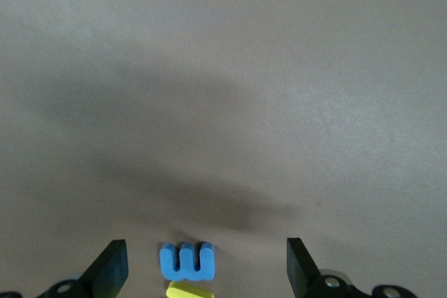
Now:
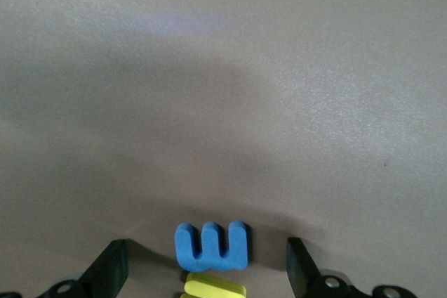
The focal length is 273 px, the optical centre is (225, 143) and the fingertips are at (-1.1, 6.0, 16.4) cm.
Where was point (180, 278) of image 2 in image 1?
[163, 286]
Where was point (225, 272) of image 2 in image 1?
[197, 282]
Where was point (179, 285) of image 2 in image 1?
[162, 291]
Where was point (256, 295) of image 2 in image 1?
out of view
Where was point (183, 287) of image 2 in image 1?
[165, 293]
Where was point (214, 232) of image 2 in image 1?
[189, 252]
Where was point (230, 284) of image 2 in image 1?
[201, 292]
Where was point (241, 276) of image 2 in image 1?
[210, 285]
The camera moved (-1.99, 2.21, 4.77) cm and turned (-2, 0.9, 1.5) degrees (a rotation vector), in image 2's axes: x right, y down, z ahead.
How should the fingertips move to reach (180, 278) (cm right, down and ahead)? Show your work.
Same point in image 1: (163, 286)
Lens distortion: small
With the camera's turn undone = (163, 286) rotated by (2, -0.9, -1.5) degrees = (163, 276)
Disparity in x = 163 − 180 = -17 px
Pixels from centre = 163 − 225 = -62 px
Depth = (focal length × move right − pixels from centre × move ahead) ÷ disparity = (273 × (-1.99) − (-62) × 4.77) ÷ (-17) = (-543.27 − (-295.74)) ÷ (-17) = -247.53 ÷ (-17) = 14.6 cm
Right of the camera = (x − centre x) × depth ÷ focal length = (180 − 225) × 14.6 ÷ 273 = -2.4 cm
Down from the camera = (y − centre y) × depth ÷ focal length = (278 − 143) × 14.6 ÷ 273 = 7.2 cm
Offset = (right, down, depth) − fingertips = (-2.4, 7.2, 14.6) − (-1.1, 6.0, 16.4) = (-1.3, 1.2, -1.8) cm
Would the fingertips close on that exact spot? maybe
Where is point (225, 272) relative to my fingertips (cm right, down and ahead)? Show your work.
Same point in image 1: (197, 282)
Lens distortion: small
With the camera's turn undone = (197, 282) rotated by (2, -0.9, -1.5) degrees = (197, 271)
Disparity in x = 197 − 225 = -28 px
Pixels from centre = 197 − 225 = -28 px
Depth = (focal length × move right − pixels from centre × move ahead) ÷ disparity = (273 × (-1.99) − (-28) × 4.77) ÷ (-28) = (-543.27 − (-133.56)) ÷ (-28) = -409.71 ÷ (-28) = 14.6 cm
Right of the camera = (x − centre x) × depth ÷ focal length = (225 − 225) × 14.6 ÷ 273 = 0.0 cm
Down from the camera = (y − centre y) × depth ÷ focal length = (272 − 143) × 14.6 ÷ 273 = 6.9 cm
Offset = (right, down, depth) − fingertips = (0.0, 6.9, 14.6) − (-1.1, 6.0, 16.4) = (1.1, 0.9, -1.8) cm
Would the fingertips close on that exact spot? yes
